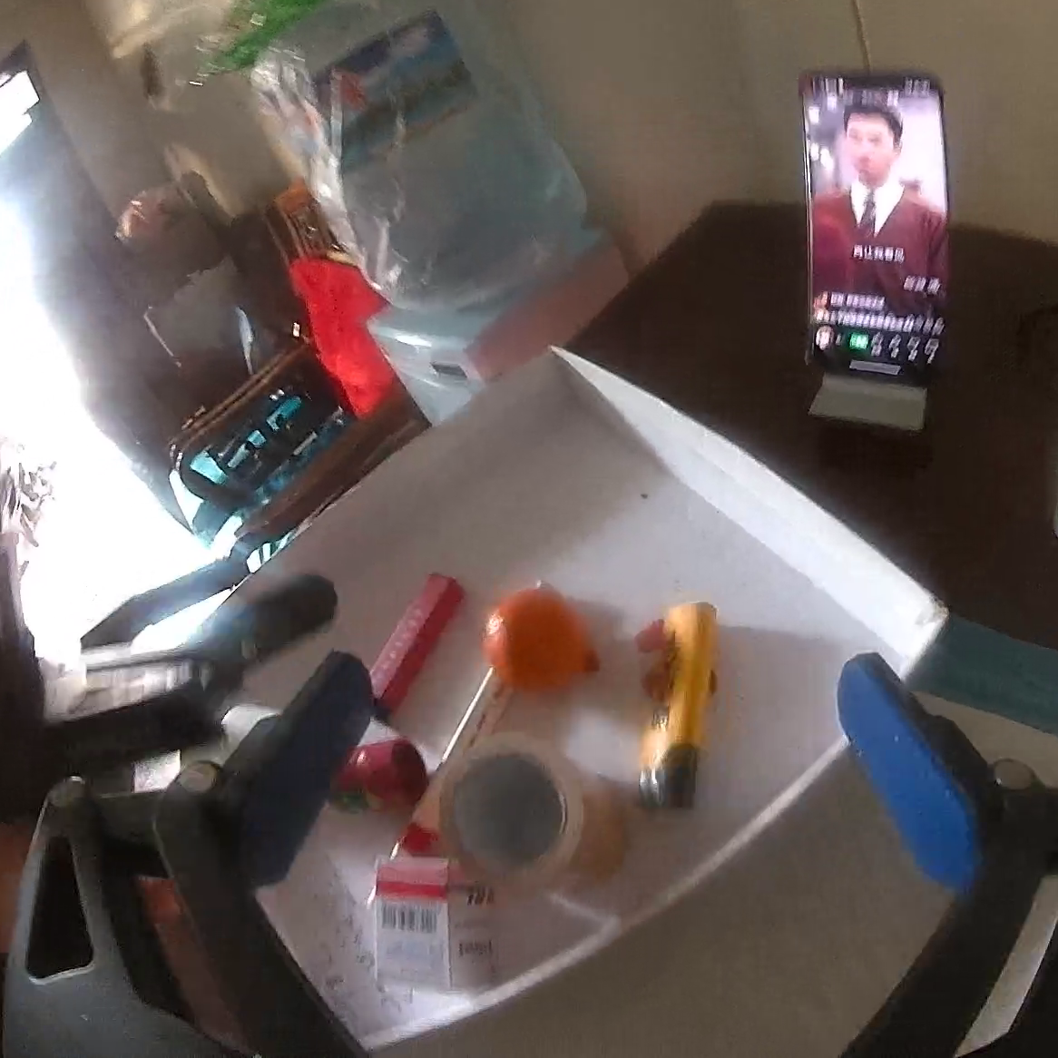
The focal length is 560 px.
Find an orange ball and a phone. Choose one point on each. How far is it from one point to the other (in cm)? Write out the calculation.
Orange ball: pixel (536, 641), depth ≈ 20.5 cm
Phone: pixel (874, 134), depth ≈ 20.6 cm
Offset in the image plane ≈ 27.6 cm
Depth offset = 20.6 − 20.5 = 0.1 cm
Total distance = √(offset in the image plane² + depth offset²) = √(27.6² + 0.1²) = 27.6 cm
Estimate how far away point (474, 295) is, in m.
0.558
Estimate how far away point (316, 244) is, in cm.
102.3
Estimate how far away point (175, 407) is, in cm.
183.7
